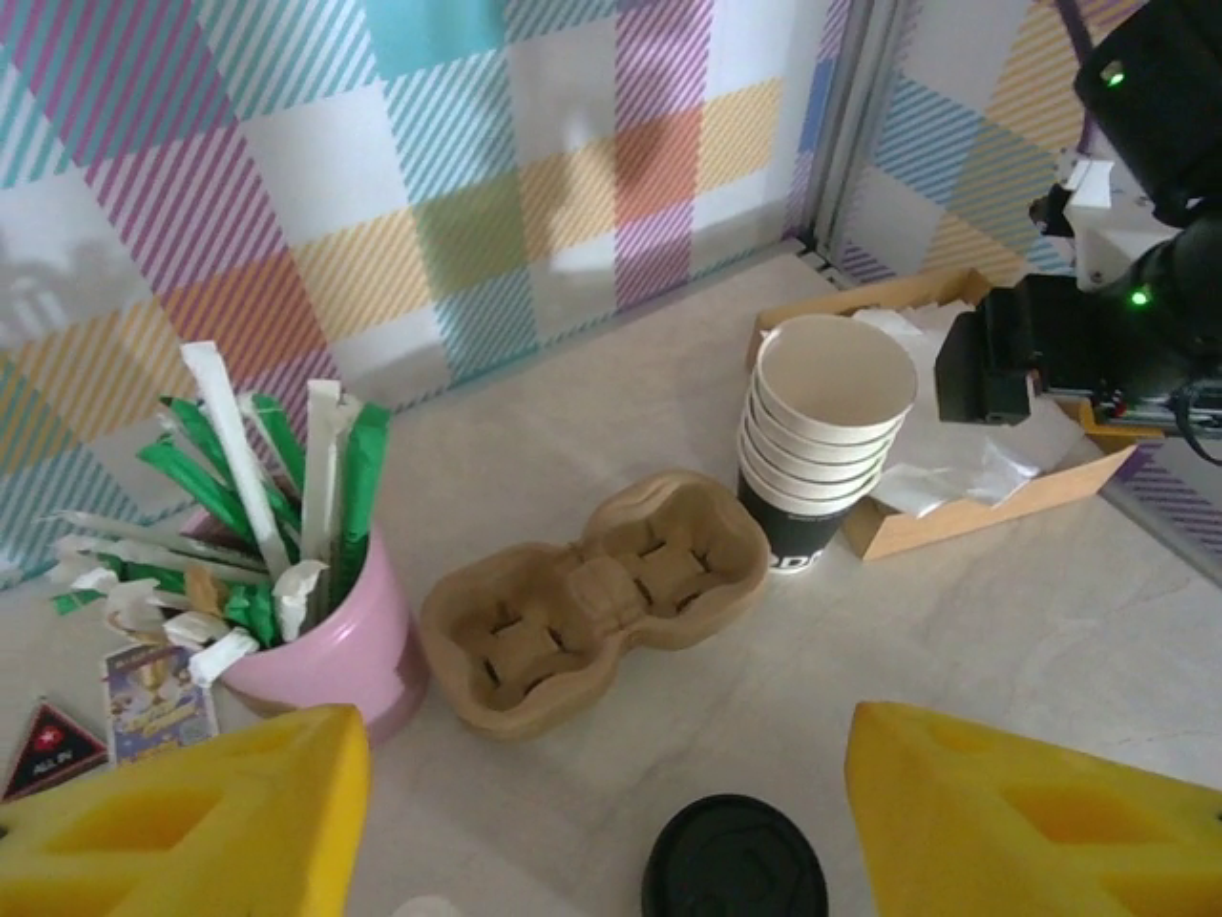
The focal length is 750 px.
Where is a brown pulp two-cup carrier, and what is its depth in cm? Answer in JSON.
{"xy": [594, 612], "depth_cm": 44.4}
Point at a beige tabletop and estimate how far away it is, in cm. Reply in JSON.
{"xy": [1070, 633], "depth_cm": 50.8}
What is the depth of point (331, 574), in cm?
38.1
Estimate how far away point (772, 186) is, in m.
0.738
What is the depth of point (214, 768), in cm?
7.3
